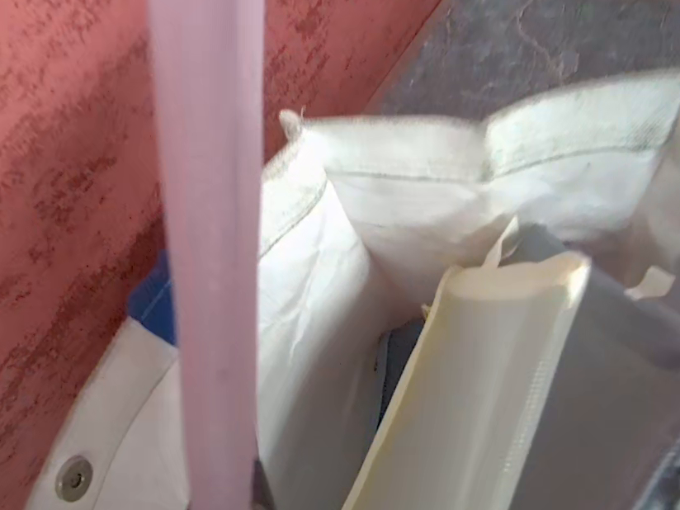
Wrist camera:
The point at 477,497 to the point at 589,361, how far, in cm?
4.8
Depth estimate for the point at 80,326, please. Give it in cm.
36.8
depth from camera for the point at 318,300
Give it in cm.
26.9
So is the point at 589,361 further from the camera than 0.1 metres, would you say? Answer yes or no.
Yes
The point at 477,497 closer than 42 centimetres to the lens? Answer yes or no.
Yes
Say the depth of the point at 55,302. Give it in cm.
34.2
